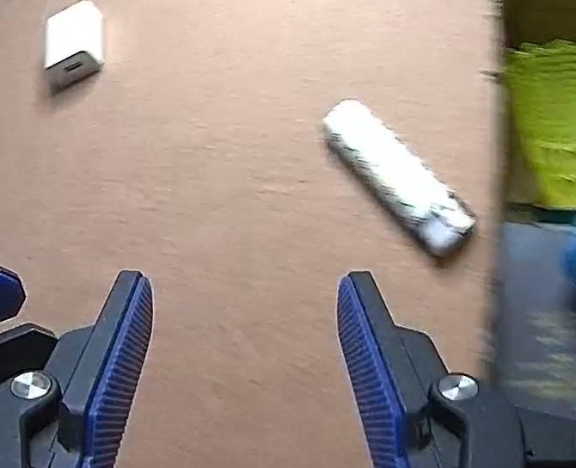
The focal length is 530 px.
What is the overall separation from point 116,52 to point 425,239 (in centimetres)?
22.8

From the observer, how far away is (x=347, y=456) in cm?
20.0

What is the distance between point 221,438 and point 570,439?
169mm

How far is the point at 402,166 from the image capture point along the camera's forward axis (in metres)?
0.222

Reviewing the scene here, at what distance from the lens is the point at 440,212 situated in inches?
8.28

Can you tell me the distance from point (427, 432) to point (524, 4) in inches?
7.25

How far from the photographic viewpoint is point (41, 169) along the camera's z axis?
0.992 feet

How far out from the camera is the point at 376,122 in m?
0.232

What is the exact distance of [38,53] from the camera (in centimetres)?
34.4

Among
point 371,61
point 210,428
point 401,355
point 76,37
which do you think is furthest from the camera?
point 76,37

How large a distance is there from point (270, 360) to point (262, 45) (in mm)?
168

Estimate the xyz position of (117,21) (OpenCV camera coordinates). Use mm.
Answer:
(-116, -142, 326)

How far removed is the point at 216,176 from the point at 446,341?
0.444 feet

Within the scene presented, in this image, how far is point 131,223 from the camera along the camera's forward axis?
268 millimetres

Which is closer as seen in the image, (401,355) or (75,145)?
(401,355)

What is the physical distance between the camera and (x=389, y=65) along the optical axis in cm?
25.1

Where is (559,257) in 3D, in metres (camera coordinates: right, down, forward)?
(0.090, 0.011, 0.161)

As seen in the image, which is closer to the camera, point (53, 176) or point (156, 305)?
point (156, 305)

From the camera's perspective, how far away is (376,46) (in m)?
0.256

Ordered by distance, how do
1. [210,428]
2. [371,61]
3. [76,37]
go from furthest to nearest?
1. [76,37]
2. [371,61]
3. [210,428]

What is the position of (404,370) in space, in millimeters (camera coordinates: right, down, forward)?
(20, 24, 89)

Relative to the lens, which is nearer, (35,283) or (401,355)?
(401,355)

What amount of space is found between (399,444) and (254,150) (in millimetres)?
200
